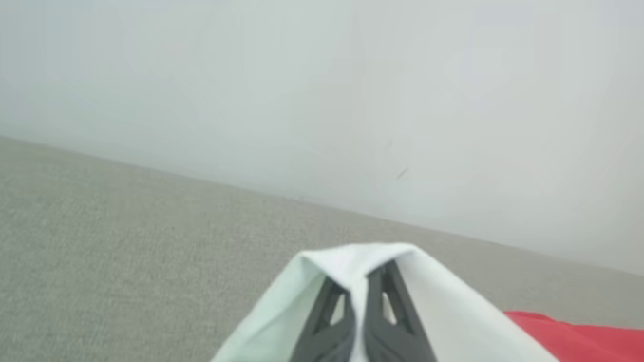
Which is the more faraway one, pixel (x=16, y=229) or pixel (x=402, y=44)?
Pixel (x=402, y=44).

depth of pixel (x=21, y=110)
Approximately 0.54 m.

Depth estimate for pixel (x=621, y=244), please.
Approximately 0.72 m.

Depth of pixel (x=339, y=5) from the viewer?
Approximately 0.53 m.

